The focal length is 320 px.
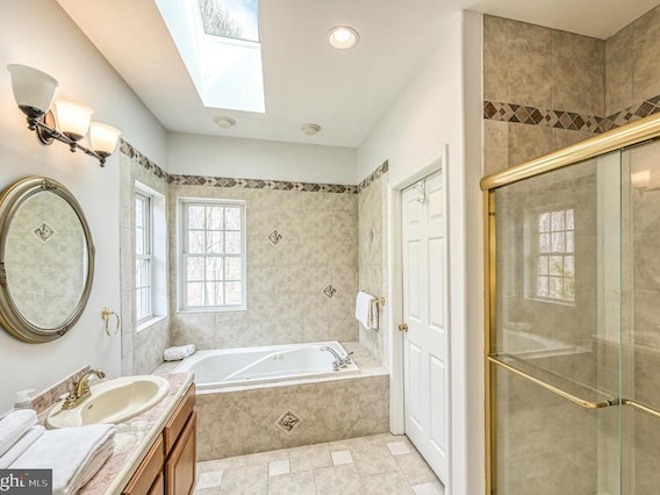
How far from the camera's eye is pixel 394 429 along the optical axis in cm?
254

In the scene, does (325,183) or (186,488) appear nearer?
(186,488)

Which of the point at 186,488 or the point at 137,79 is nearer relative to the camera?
the point at 186,488

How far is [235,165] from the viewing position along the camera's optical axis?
3.33m

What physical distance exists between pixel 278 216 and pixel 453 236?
2.16 meters

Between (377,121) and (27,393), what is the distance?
2.80m

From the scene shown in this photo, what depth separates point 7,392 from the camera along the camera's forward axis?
130 centimetres

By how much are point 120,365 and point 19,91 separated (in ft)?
5.37

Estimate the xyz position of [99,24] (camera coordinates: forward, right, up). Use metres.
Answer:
(1.74, -1.22, 1.19)

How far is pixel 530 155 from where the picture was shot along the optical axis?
5.33 feet

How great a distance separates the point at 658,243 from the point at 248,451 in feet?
8.88

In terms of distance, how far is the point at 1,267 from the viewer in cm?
128

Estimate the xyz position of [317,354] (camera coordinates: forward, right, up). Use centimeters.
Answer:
(328, -12, -111)

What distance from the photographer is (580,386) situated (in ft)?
4.45

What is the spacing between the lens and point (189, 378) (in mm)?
1811

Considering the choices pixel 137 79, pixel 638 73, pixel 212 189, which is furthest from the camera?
pixel 212 189

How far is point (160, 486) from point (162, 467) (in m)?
0.06

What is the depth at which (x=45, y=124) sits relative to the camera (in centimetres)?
147

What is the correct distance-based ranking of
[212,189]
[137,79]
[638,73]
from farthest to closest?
[212,189] > [137,79] > [638,73]

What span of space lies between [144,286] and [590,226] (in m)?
3.26

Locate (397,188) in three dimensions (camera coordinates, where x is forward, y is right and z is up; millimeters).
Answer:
(2520, 554, 474)

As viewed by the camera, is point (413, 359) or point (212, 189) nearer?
point (413, 359)

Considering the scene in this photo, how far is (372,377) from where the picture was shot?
257 centimetres
